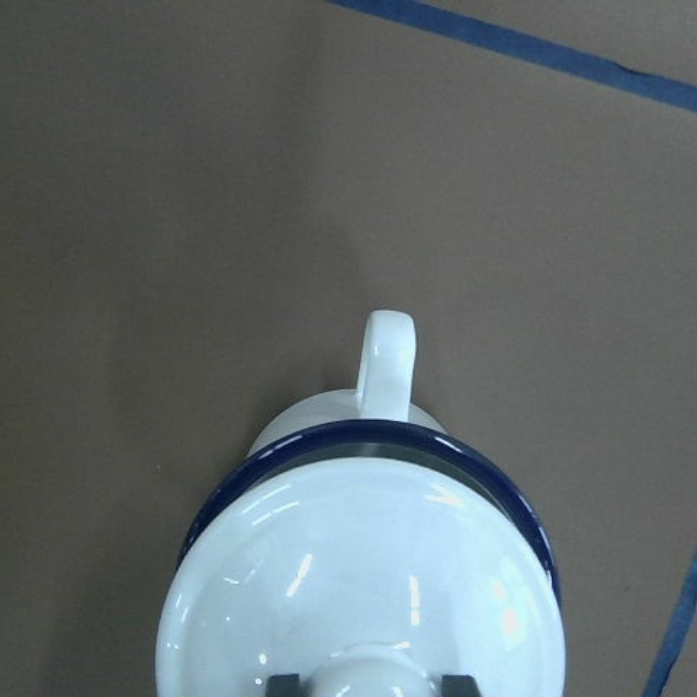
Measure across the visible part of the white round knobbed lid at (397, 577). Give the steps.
Actual size ~ 9.5 cm
Edges: (176, 577), (548, 577)
Size in pixels = 548 - 176 = 372 px
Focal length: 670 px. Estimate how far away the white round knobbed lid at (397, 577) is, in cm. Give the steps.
Depth = focal length * actual size / size in pixels = 670 * 9.5 / 372 = 17.1 cm
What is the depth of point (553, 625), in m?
0.172
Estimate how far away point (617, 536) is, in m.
0.292
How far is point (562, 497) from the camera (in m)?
0.290
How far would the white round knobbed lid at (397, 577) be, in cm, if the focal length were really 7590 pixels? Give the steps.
Depth = focal length * actual size / size in pixels = 7590 * 9.5 / 372 = 193.8 cm
